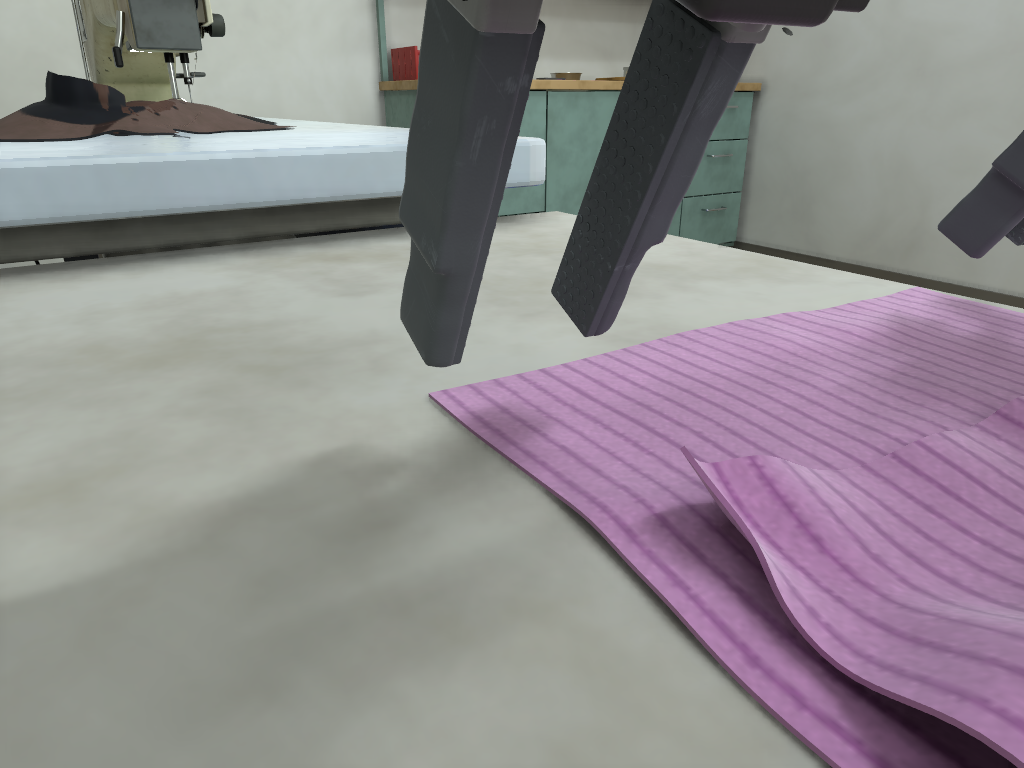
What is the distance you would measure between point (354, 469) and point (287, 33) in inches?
116.51

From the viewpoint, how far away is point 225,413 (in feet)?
0.804

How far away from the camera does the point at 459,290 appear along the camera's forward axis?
7.17 inches

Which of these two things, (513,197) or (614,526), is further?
(513,197)

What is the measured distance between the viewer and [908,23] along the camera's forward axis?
2.739 meters

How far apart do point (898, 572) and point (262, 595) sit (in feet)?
0.469

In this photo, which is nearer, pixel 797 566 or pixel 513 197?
pixel 797 566

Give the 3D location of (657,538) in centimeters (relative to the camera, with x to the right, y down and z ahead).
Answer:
(3.6, 3.8, 17.1)

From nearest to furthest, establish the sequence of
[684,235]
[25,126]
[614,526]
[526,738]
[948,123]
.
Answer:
[526,738]
[614,526]
[25,126]
[948,123]
[684,235]

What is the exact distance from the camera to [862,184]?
3.027 m

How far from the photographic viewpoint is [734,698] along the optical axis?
0.128m

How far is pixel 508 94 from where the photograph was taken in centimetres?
14.5

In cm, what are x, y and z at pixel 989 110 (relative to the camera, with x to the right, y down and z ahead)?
(176.6, -101.1, 257.0)

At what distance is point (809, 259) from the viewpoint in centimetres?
330.6

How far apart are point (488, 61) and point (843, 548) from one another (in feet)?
0.435

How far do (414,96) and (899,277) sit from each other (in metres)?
2.159

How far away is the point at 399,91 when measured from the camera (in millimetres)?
2831

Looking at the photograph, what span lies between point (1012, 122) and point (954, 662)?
10.248 ft

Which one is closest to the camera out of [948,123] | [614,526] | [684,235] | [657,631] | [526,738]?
[526,738]

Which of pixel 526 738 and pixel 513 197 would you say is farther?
pixel 513 197

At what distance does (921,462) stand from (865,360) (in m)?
0.100

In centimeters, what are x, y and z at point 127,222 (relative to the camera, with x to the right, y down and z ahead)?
(-27.5, -11.6, 49.8)

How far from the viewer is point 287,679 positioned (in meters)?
0.133
